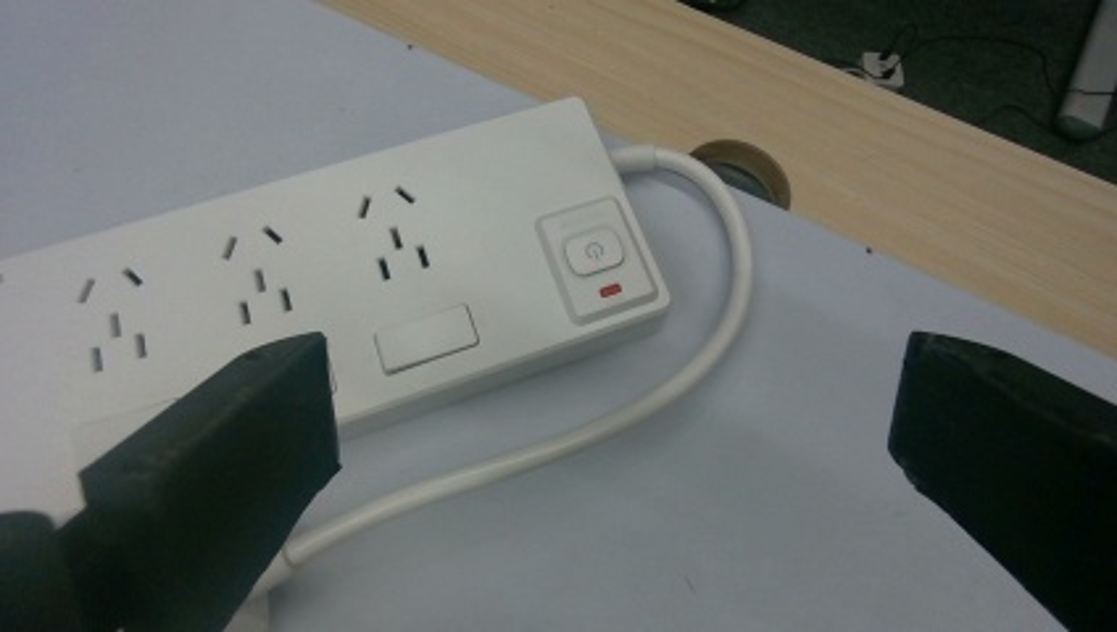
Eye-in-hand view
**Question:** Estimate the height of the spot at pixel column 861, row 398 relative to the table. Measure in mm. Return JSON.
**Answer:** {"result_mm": 0}

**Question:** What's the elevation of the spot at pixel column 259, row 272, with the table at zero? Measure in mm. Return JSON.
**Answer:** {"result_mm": 24}

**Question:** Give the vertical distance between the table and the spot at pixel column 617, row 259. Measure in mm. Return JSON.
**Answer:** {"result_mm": 27}

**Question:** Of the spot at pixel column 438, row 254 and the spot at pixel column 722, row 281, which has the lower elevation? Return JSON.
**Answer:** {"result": "spot at pixel column 722, row 281"}

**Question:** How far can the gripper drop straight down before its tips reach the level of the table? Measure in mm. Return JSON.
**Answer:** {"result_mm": 83}

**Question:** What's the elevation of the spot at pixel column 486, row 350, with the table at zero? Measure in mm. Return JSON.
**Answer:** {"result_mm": 23}

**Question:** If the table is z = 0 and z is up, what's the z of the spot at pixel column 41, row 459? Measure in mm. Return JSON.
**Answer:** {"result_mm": 23}

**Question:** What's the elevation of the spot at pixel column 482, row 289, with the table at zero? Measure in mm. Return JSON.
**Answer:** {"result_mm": 24}

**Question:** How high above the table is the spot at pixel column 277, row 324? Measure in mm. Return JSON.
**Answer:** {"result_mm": 24}

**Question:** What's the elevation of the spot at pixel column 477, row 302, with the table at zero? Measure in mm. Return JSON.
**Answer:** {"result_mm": 23}

